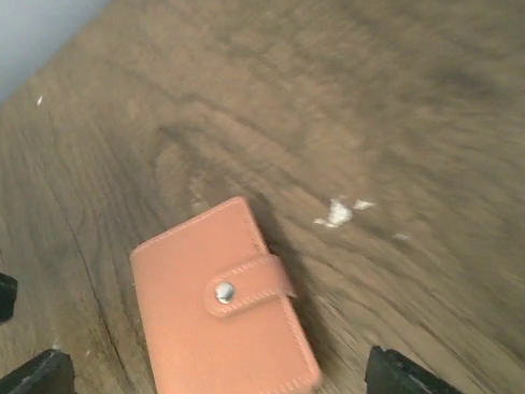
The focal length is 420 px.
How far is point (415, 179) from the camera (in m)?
0.205
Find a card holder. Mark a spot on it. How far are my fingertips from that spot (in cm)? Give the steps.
Where the fingertips would meet: at (220, 374), depth ≈ 9.5 cm
Card holder: at (232, 360), depth ≈ 18.9 cm
Forward = object depth - fingertip depth = 18.9 - 9.5 = 9.4 cm
Right of the fingertips ≈ 0.7 cm
Down from the fingertips ≈ 2.8 cm
Total distance = √(forward² + right² + down²) = √(9.4² + 0.7² + 2.8²) = 9.8 cm
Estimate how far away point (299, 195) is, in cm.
23.1
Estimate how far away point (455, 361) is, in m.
0.167
